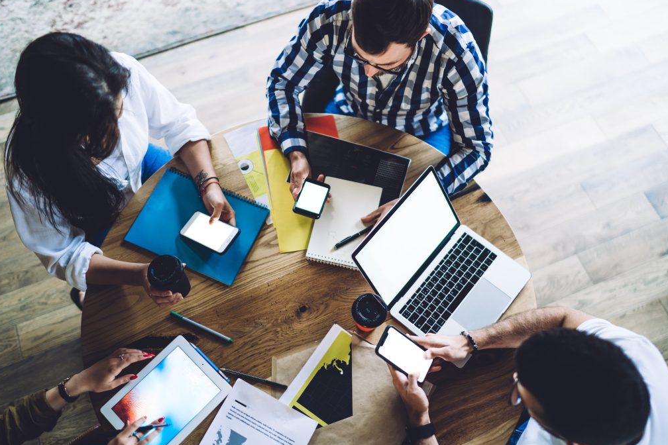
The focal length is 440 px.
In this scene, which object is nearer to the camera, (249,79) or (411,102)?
(411,102)

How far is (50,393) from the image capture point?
1323mm

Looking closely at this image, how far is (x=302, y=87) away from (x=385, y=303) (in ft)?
2.85

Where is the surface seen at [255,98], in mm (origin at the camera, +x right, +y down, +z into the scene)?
(-462, -727, 2584)

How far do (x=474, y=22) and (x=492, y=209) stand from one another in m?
0.69

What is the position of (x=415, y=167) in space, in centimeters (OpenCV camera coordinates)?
(27, -18, 146)

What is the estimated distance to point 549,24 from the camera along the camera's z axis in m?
2.74

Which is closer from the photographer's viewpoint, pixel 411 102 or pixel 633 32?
pixel 411 102

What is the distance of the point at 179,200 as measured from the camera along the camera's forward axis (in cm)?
141

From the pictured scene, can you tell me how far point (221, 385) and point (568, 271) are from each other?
181cm

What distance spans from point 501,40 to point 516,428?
7.53 ft

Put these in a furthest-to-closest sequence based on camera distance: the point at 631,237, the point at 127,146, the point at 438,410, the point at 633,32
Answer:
the point at 633,32 > the point at 631,237 > the point at 127,146 > the point at 438,410

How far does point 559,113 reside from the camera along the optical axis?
254 centimetres

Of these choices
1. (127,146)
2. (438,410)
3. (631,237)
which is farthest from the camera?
(631,237)

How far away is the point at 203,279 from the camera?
1.32 meters

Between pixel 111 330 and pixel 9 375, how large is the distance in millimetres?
1174

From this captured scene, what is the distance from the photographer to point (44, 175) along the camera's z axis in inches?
46.3

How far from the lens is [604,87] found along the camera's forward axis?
259 cm

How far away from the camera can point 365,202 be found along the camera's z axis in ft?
4.62

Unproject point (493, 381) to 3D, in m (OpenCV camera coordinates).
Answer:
(0.44, 0.44, 1.22)

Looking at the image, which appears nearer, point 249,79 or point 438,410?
point 438,410

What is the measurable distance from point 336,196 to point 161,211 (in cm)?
56

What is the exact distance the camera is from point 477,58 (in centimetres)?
139
